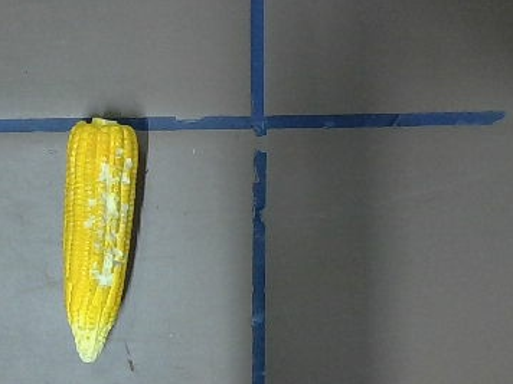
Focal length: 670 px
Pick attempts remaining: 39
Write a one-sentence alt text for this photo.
A yellow ear of corn lies on a gray surface marked with crossing blue lines.
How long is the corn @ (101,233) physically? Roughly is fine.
18 cm
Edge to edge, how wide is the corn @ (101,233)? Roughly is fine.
5 cm
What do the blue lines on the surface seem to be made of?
They seem to be made of strips of adhesive tape.
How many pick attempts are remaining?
39 pick attempts
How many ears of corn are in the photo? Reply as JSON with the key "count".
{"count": 1}
